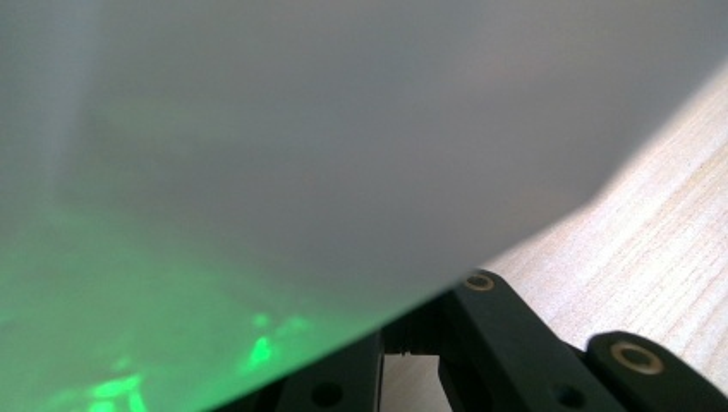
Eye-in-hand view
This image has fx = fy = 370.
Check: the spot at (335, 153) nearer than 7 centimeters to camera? no
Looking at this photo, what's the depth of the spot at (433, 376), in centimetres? roughly 8.6 centimeters
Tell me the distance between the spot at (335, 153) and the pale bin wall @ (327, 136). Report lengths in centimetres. roughly 0.9 centimeters
